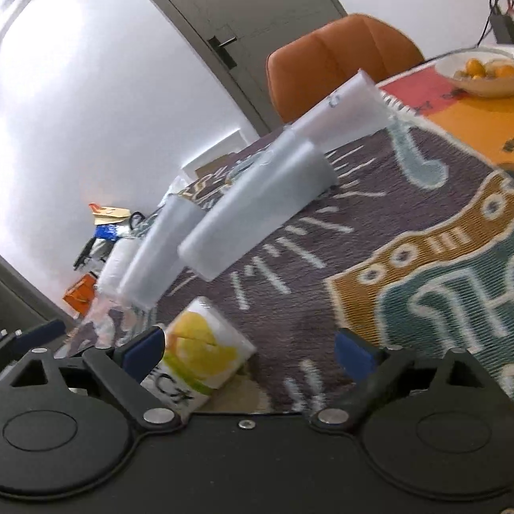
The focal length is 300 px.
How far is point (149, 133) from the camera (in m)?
1.693
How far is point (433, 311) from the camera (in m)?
0.157
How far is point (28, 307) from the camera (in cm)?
233.2
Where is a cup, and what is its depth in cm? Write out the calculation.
Position in the image: (155, 267)
Endpoints: (134, 305), (193, 202)
Apparent size = sqrt((193 - 134)^2 + (305 - 202)^2) = 119 px
True size: about 15.1 cm
Distance = focal length * true size / apparent size = 300 * 15.1 / 119 = 38.1 cm
